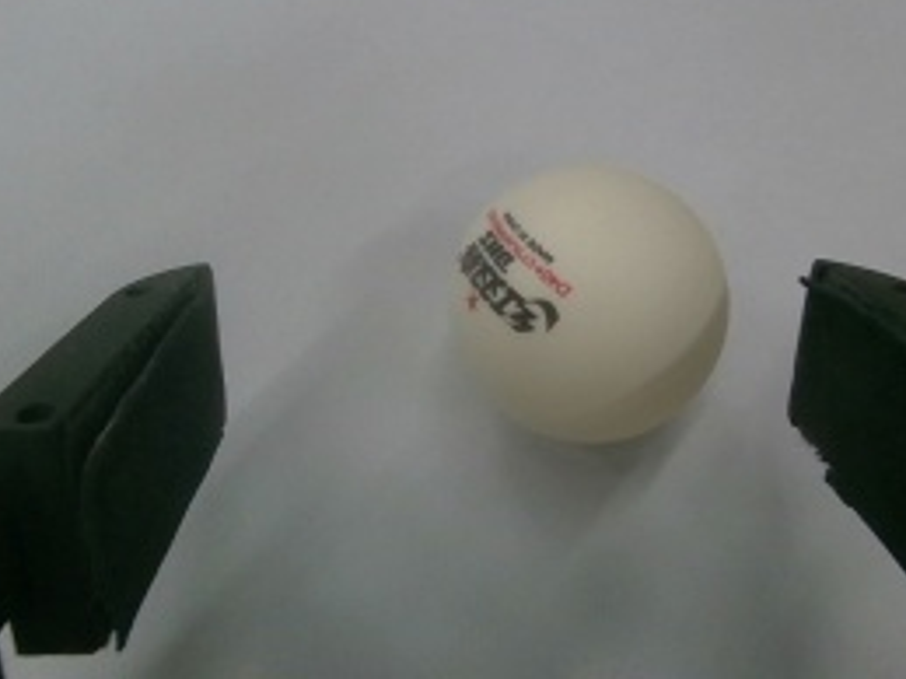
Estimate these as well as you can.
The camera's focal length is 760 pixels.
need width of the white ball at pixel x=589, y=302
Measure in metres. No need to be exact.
~0.04 m.

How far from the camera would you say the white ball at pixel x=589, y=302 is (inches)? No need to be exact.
~4 in.

